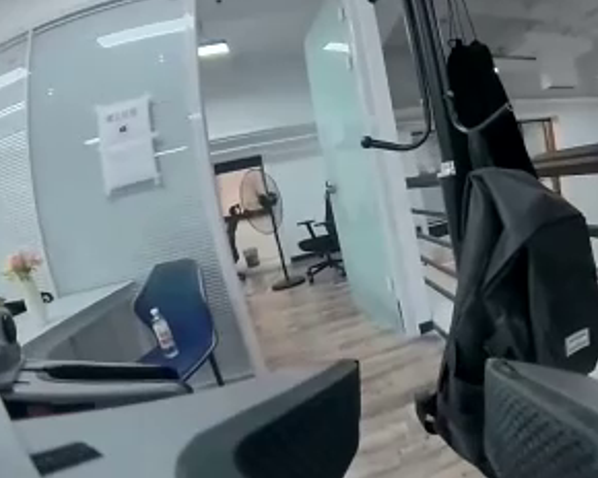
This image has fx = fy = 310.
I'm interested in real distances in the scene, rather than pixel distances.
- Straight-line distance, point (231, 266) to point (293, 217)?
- 2.42 m.
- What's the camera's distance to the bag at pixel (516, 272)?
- 0.29 m.
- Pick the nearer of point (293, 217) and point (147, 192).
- Point (147, 192).
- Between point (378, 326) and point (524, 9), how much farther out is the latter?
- 0.61 m.
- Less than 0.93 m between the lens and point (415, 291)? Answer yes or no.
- No.
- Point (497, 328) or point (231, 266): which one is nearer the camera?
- Point (497, 328).
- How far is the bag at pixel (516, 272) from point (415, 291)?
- 1.58 m.
